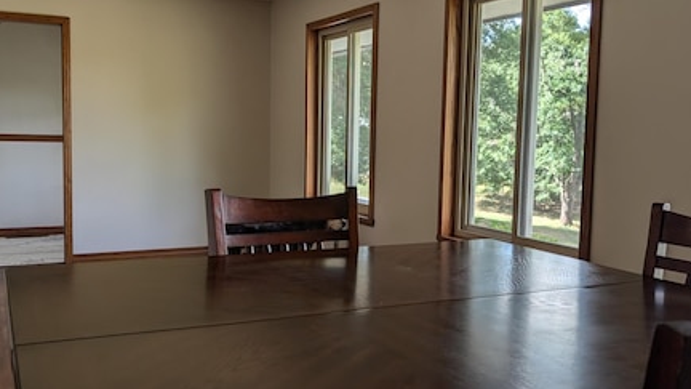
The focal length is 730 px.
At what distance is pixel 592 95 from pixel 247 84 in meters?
4.03

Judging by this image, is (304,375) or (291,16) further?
(291,16)

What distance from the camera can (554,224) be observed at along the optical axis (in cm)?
347

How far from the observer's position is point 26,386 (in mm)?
958

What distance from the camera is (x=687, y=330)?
0.54 meters

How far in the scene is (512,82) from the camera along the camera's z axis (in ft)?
12.3

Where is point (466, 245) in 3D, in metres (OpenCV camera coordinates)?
(0.37, 0.16, 2.22)

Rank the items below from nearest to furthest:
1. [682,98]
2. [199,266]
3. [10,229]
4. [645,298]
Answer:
1. [645,298]
2. [199,266]
3. [682,98]
4. [10,229]

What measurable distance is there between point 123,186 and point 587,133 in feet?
14.1

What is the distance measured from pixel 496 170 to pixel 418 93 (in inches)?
30.5

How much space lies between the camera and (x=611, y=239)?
302 cm

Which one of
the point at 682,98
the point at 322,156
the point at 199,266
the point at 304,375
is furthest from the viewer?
the point at 322,156

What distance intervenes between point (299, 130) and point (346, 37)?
964 mm

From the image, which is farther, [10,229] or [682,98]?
[10,229]

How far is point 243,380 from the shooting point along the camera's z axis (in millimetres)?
983

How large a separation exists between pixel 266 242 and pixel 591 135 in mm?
1700

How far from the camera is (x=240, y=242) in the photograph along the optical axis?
2.04 m

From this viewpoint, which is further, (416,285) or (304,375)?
(416,285)

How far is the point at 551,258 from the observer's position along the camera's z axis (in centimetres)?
203

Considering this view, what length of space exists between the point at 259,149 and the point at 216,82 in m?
0.70

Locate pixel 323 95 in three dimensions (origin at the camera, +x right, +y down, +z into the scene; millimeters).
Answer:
(-169, -795, 5868)

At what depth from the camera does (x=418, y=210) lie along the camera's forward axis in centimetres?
440

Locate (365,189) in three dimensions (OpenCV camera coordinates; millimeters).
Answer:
(148, -34, 5289)
